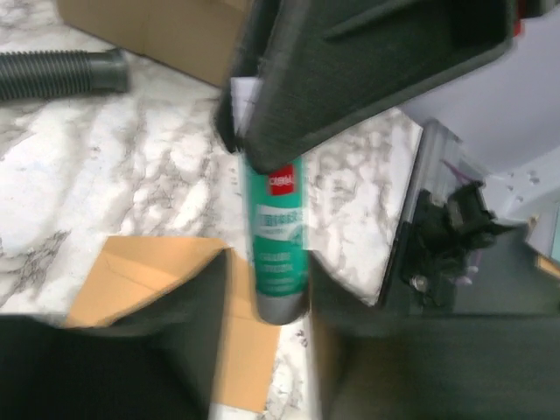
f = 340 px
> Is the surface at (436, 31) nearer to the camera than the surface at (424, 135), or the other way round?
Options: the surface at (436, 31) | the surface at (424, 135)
the surface at (436, 31)
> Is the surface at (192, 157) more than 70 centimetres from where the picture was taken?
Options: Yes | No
No
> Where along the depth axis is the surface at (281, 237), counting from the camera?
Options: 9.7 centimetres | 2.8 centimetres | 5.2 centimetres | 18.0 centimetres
9.7 centimetres
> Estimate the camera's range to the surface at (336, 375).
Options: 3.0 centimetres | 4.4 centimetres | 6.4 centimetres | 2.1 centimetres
6.4 centimetres
